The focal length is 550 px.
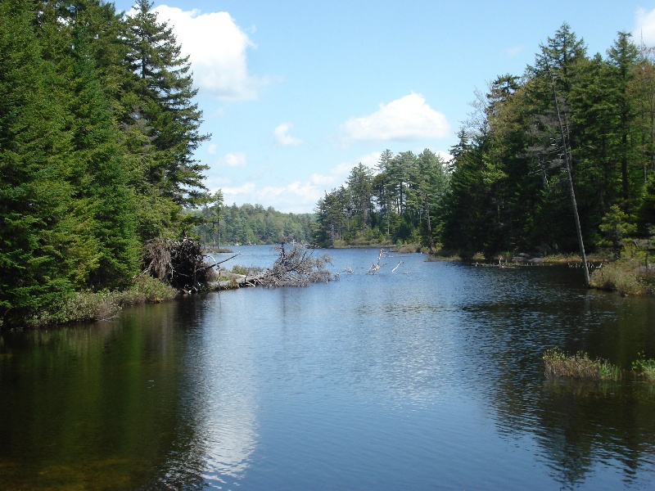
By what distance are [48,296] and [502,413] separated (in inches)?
786

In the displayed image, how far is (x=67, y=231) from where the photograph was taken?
85.6 ft

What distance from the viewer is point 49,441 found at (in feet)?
40.5

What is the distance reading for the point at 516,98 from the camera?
238ft

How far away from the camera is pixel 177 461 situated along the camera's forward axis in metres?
11.2

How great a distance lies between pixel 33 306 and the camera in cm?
2547

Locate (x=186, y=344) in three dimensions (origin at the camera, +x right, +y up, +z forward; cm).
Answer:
(-603, -425, 2366)

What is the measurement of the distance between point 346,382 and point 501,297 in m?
22.2

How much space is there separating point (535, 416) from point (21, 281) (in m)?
21.5

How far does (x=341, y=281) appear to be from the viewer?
2125 inches

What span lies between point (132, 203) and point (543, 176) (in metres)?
47.3

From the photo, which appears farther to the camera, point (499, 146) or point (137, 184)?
point (499, 146)

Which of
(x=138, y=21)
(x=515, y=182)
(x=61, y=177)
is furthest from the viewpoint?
(x=515, y=182)

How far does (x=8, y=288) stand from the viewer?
77.0ft

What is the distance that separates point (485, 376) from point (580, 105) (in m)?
44.0

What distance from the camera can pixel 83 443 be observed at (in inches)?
480

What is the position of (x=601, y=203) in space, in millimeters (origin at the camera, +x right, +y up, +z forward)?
(26689, 4109, 54000)

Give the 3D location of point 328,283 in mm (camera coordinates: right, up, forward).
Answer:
(115, -3575, 52031)

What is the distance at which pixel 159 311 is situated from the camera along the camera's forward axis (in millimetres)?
34688

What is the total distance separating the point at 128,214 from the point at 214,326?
11472 mm

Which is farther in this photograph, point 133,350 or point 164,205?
point 164,205

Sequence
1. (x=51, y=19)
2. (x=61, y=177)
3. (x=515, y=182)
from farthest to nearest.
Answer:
(x=515, y=182)
(x=51, y=19)
(x=61, y=177)

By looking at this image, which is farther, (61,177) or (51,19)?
(51,19)
